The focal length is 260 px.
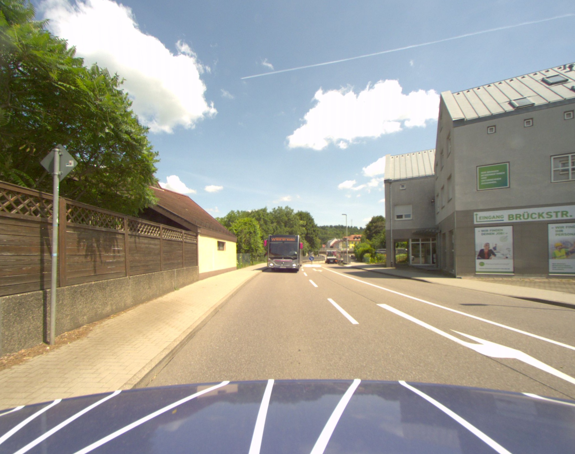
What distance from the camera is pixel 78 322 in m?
4.23

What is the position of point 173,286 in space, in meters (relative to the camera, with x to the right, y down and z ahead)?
(-4.11, 2.15, 8.68)

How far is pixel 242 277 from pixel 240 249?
1514 cm

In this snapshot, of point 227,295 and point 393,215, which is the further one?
point 393,215

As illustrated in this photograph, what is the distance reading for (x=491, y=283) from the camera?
13124 mm

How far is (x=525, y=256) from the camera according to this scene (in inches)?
524

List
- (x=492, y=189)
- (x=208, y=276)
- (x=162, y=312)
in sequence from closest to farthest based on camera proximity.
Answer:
(x=162, y=312), (x=208, y=276), (x=492, y=189)

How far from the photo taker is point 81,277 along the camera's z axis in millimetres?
4506

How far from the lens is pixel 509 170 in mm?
13957

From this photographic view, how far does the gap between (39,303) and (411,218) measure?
26.5 m

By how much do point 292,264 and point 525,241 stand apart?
13399 millimetres

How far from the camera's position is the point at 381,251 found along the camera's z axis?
44.9m

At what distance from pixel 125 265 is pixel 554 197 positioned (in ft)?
59.6

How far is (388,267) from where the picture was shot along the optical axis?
997 inches

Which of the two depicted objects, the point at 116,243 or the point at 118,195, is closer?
the point at 116,243

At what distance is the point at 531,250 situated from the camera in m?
13.2

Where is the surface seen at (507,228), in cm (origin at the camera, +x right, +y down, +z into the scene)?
(1100, 20, 1368)

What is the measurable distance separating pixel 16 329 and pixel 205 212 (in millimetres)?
19111

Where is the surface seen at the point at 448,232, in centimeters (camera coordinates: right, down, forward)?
(1018, 47, 1708)

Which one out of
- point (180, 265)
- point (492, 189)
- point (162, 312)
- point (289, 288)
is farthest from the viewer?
point (492, 189)

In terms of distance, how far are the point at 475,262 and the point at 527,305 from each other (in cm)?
647

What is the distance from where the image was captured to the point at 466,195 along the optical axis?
1453cm

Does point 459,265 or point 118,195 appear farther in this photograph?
point 459,265
